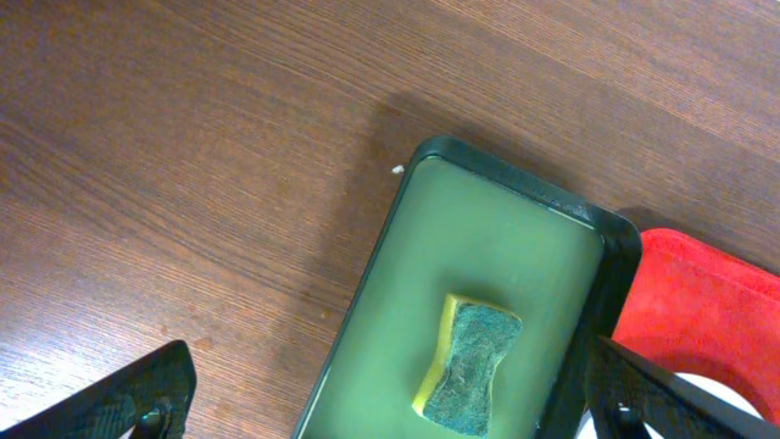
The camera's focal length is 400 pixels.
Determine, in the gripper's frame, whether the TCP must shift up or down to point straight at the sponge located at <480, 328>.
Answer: down
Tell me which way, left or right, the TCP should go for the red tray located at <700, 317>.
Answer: right
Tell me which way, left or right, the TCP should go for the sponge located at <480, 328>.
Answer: right
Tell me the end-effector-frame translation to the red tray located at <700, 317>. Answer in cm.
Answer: right: 26.5 cm, then down: 15.2 cm, then forward: 19.6 cm
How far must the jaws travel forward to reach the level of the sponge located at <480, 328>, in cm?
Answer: 15.6 cm
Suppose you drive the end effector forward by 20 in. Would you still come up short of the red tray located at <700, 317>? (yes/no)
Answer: no
